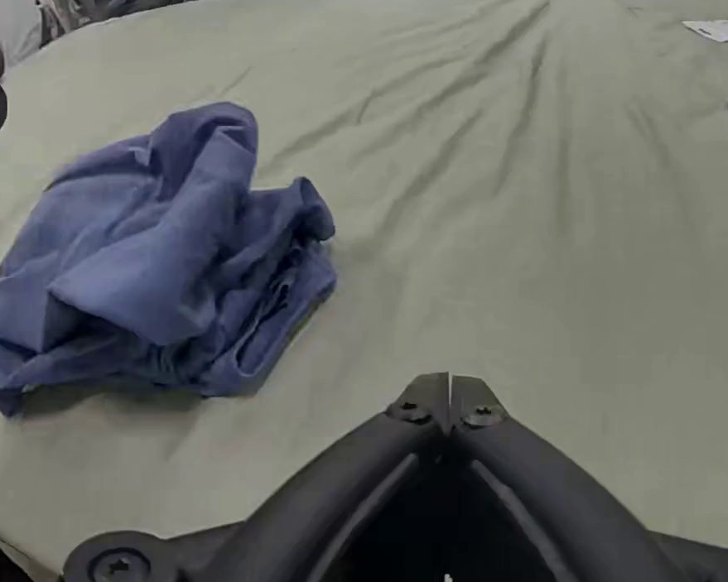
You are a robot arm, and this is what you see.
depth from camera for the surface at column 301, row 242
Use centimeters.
27.1 cm

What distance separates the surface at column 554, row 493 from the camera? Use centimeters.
6.9 cm

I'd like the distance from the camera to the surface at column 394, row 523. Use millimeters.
84 mm

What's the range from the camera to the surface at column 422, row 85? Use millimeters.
437 mm

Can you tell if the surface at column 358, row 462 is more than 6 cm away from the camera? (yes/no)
yes

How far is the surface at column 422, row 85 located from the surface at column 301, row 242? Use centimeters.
25.9 cm

